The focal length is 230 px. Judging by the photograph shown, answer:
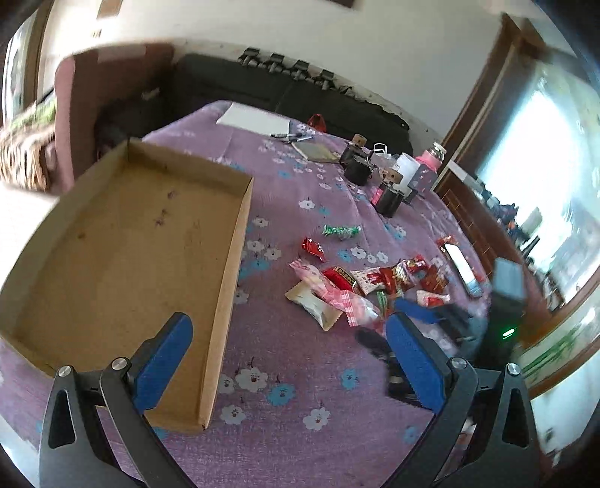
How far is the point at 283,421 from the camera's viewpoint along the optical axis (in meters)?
0.150

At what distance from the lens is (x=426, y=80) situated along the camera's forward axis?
1.237 meters

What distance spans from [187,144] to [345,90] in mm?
1506

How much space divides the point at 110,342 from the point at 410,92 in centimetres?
207.8

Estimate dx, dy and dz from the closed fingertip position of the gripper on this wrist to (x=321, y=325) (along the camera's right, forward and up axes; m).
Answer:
(0.032, 0.090, -0.044)

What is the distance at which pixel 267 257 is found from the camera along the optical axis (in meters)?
0.269

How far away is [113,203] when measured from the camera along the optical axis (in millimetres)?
216

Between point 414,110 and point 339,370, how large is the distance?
1.983 metres

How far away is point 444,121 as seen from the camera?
144.1 cm

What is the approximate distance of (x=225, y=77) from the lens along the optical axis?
1186mm

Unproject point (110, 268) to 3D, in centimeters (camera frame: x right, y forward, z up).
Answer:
(-17.0, 17.1, -2.1)

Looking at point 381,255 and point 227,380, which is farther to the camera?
point 381,255

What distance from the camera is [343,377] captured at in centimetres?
19.6

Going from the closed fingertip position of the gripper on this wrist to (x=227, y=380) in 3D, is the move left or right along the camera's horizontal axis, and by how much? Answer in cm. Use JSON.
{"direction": "left", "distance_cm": 5.0}

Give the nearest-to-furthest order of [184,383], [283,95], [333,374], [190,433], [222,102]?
[190,433], [184,383], [333,374], [222,102], [283,95]

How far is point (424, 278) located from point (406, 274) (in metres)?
0.059

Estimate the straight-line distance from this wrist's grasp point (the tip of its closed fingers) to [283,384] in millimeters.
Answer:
96

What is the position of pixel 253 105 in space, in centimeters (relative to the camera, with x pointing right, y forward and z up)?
(-23.4, 129.2, 91.5)

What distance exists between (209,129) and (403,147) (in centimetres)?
155.6

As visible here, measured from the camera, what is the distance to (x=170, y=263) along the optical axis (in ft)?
0.677

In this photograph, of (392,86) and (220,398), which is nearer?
(220,398)

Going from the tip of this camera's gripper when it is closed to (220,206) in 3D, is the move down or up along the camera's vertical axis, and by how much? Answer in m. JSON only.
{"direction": "up", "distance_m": 0.086}

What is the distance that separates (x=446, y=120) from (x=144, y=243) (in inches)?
87.28

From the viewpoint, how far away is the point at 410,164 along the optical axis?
512mm

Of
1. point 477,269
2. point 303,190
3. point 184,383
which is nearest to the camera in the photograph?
point 184,383

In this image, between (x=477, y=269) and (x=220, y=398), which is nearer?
(x=220, y=398)

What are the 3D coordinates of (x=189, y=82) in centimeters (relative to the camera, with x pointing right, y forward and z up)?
(-66.9, 115.9, 109.9)
